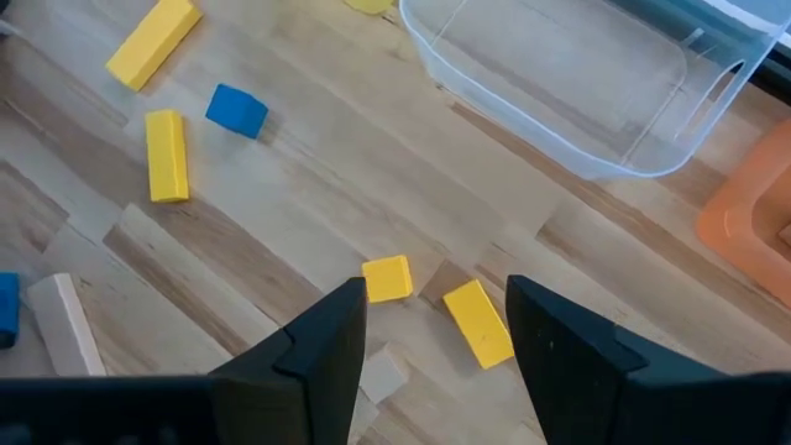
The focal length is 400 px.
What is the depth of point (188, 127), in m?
0.349
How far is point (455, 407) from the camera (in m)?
0.304
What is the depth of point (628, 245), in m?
0.298
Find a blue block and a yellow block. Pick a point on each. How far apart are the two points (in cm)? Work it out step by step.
Blue block: at (237, 110), depth: about 31.3 cm
Yellow block: at (139, 50), depth: about 34.5 cm
Gap across the image: about 11.7 cm
Depth gap = 34.5 - 31.3 = 3.2 cm
Total distance = sqrt(gap across the image^2 + depth gap^2) = sqrt(11.7^2 + 3.2^2) = 12.1 cm
